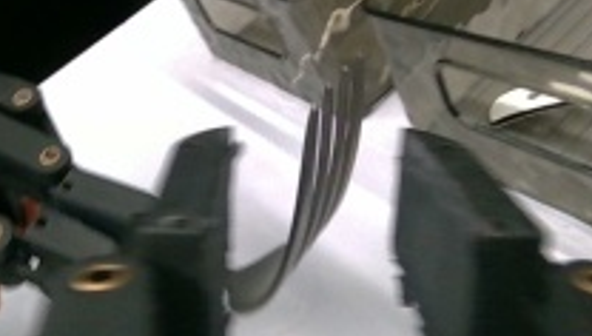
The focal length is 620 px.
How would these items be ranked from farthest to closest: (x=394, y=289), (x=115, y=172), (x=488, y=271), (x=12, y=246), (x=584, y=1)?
(x=115, y=172)
(x=584, y=1)
(x=394, y=289)
(x=12, y=246)
(x=488, y=271)

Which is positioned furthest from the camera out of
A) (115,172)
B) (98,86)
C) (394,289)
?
(98,86)

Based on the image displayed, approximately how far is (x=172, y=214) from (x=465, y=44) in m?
0.148

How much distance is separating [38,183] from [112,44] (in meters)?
0.367

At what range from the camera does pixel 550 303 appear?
72 millimetres

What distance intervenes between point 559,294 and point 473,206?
0.014m

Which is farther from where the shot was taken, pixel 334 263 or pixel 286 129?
pixel 286 129

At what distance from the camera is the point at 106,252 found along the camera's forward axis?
14.4 cm

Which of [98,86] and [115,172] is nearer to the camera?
[115,172]

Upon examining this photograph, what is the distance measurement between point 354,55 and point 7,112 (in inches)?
6.70

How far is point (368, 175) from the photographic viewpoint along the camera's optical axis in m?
0.282

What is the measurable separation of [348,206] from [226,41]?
0.147 meters

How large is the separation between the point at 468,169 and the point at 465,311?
2.2cm

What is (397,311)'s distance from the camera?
0.752 ft

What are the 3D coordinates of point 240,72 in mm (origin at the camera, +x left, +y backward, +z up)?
(35, -384, 60)

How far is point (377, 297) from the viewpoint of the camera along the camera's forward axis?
236 millimetres

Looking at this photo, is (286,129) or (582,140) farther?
(286,129)

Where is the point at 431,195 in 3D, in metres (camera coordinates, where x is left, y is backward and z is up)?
(-0.018, -0.086, -0.004)

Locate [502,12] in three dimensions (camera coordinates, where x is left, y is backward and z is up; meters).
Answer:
(-0.095, -0.291, 0.073)

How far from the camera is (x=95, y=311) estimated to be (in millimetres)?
64

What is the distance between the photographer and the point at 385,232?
0.256m

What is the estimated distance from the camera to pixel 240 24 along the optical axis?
0.343 meters

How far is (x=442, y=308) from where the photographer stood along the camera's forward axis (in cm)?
8.6
